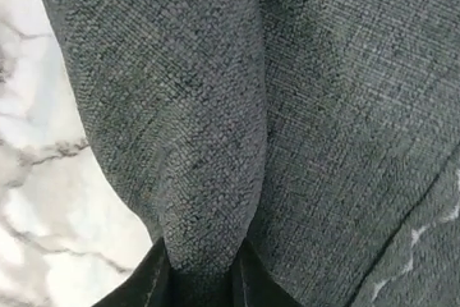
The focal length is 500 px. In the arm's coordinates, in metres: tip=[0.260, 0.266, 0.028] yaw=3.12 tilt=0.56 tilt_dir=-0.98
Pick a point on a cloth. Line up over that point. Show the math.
Cloth: at (360, 74)
Going straight down, the gripper lands at: (221, 229)
Offset right in the image ≈ 0.038 m
Offset up in the image ≈ 0.052 m
Image right, in the arm's axes = (cos(yaw), sin(yaw)) = (cos(3.12), sin(3.12)) = (-1.000, 0.022)
Image up, in the arm's axes = (-sin(yaw), cos(yaw)) = (-0.022, -1.000)
Move = offset right * image right + offset up * image up = 0.038 * (-1.000, 0.022) + 0.052 * (-0.022, -1.000) = (-0.039, -0.051) m
Goal = tip + move = (0.260, 0.266) + (-0.039, -0.051) = (0.221, 0.215) m
Distance to move = sqrt((-0.039)^2 + (-0.051)^2) = 0.064 m
Lined up already (within 0.02 m)? 0.064 >= 0.02, so no
